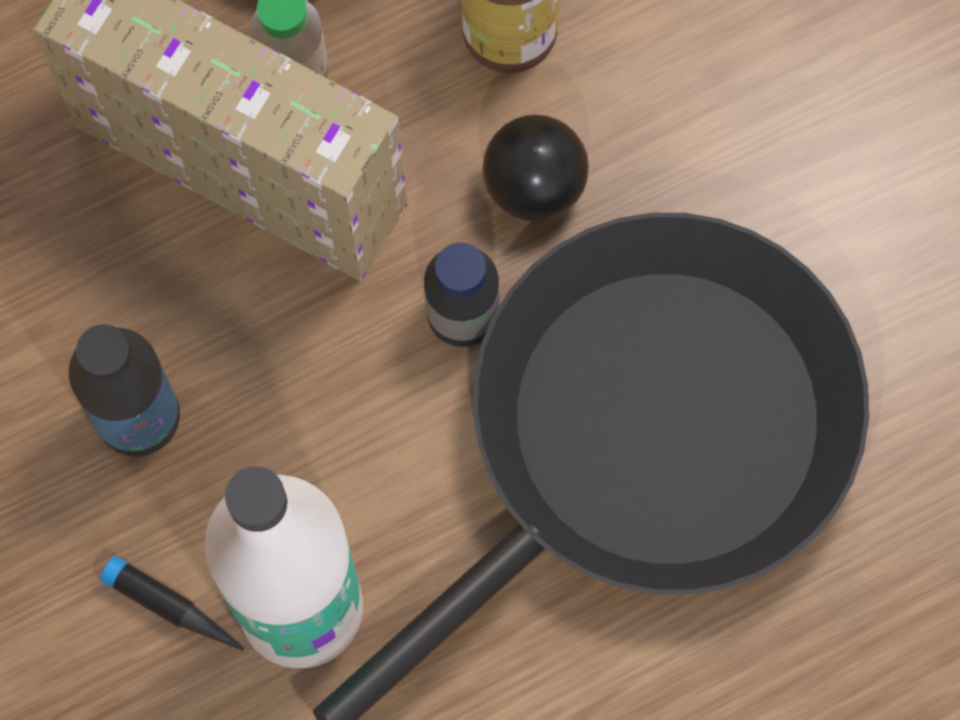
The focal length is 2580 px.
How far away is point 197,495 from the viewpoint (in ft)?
5.22

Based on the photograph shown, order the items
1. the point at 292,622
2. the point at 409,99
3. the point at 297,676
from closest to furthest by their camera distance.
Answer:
the point at 292,622
the point at 297,676
the point at 409,99

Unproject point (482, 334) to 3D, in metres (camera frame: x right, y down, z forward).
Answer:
(0.002, -0.016, 1.601)

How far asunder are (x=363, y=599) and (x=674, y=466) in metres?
0.21

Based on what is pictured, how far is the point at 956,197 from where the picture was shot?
1639 millimetres

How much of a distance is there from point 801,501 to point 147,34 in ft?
1.58

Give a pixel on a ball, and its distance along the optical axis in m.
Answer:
(535, 167), 1.578 m

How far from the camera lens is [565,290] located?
5.271 feet

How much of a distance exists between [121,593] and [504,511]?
0.783 ft

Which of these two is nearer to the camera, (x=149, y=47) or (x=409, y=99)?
(x=149, y=47)

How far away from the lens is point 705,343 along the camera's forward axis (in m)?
1.61

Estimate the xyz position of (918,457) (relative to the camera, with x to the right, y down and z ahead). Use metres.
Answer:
(0.271, 0.060, 1.592)

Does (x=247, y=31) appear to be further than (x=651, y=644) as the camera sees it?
Yes

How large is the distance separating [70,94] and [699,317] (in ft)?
1.36

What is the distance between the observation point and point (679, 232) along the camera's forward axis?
1.60 metres

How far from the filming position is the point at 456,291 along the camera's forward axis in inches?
60.23

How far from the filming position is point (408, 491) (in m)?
1.59

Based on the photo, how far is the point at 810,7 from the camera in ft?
5.50
